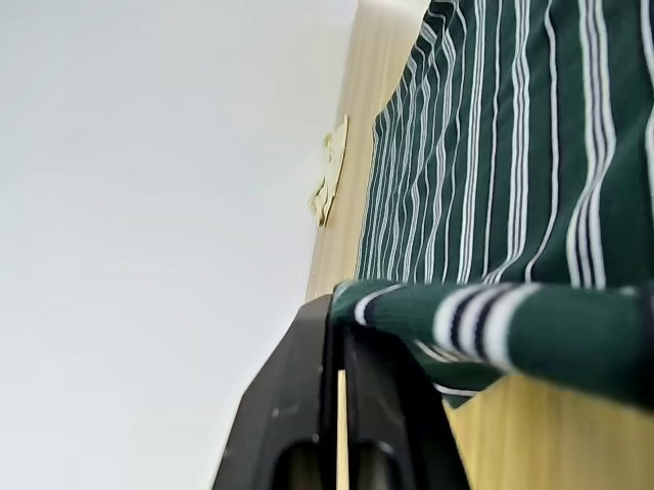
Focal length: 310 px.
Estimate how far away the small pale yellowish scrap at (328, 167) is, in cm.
62.9
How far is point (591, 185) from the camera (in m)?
0.107
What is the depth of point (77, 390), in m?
0.532
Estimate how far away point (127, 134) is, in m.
0.615
